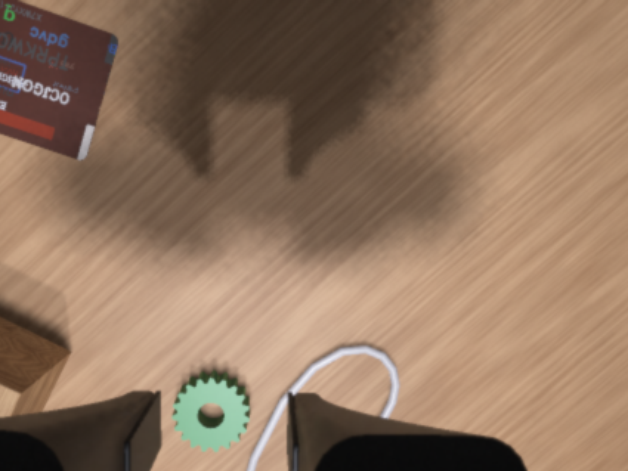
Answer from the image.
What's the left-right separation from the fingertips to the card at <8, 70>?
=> left by 3.9 inches
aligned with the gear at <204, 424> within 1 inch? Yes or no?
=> no
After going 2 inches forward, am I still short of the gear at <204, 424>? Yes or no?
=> yes
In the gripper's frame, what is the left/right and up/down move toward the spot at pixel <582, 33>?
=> right by 5.6 inches, up by 4.8 inches
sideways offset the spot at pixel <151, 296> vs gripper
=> left by 1.7 inches
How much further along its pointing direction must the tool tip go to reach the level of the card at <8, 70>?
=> about 4.9 inches
